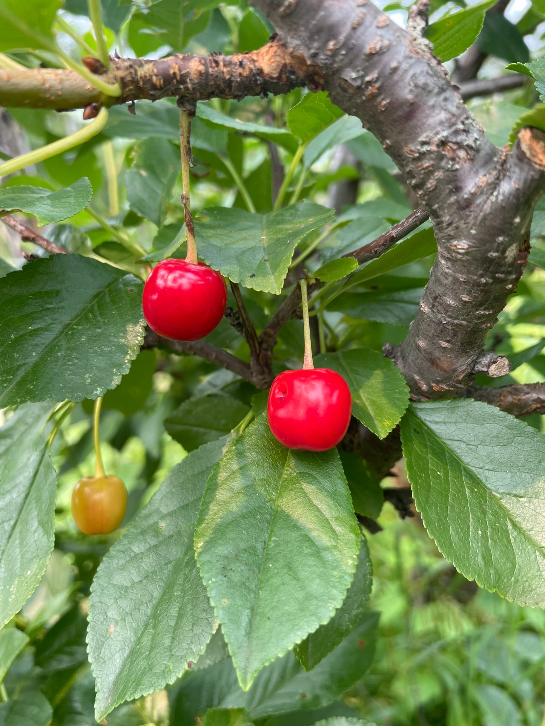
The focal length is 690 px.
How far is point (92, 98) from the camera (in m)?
0.140
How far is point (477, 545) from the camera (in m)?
0.154
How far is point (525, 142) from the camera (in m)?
0.123
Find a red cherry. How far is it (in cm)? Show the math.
Pixel: (184, 300)
Endpoints: (142, 302), (226, 297)
Size in pixels = sqrt((226 - 142)^2 + (302 - 297)^2) = 84 px
Physical size: about 1.9 cm
Distance = focal length * physical size / size in pixels = 690 * 1.9 / 84 = 15.6 cm
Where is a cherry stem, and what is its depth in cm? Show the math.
Pixel: (185, 182)
Endpoints: (181, 108), (192, 263)
Size in pixels = sqrt((192 - 181)^2 + (263 - 108)^2) = 155 px
Physical size: about 3.4 cm
Distance = focal length * physical size / size in pixels = 690 * 3.4 / 155 = 15.1 cm
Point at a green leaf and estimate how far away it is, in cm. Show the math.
Pixel: (152, 592)
Endpoints: (100, 719), (205, 444)
Size in pixels = sqrt((205 - 100)^2 + (719 - 444)^2) = 294 px
Physical size: about 6.7 cm
Distance = focal length * physical size / size in pixels = 690 * 6.7 / 294 = 15.7 cm
